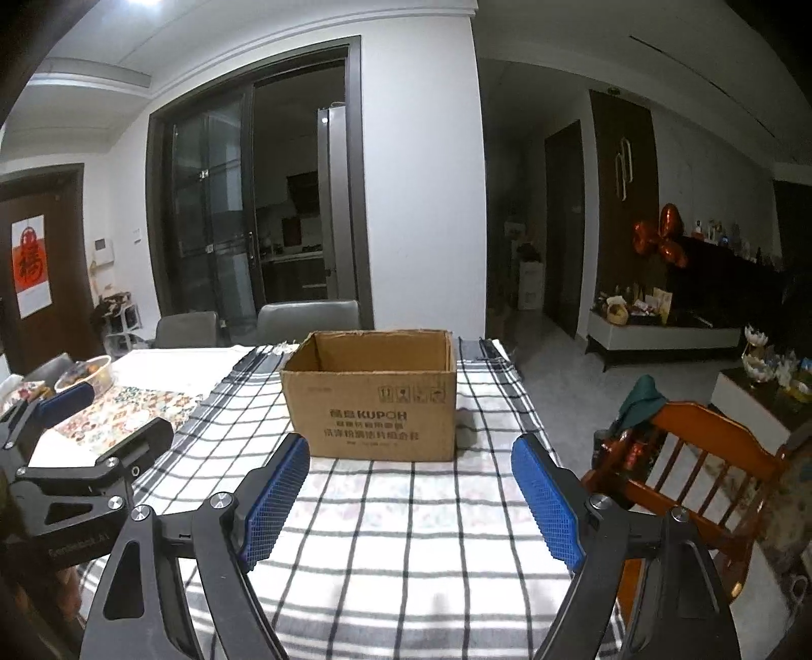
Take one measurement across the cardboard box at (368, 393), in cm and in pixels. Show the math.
Actual size ≈ 20.4 cm
Opposite edges: (368, 331), (368, 459)
Size in the image = 459 − 331 = 128 px
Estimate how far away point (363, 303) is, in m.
1.63
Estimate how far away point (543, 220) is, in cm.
330.2
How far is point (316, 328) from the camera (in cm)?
92.0
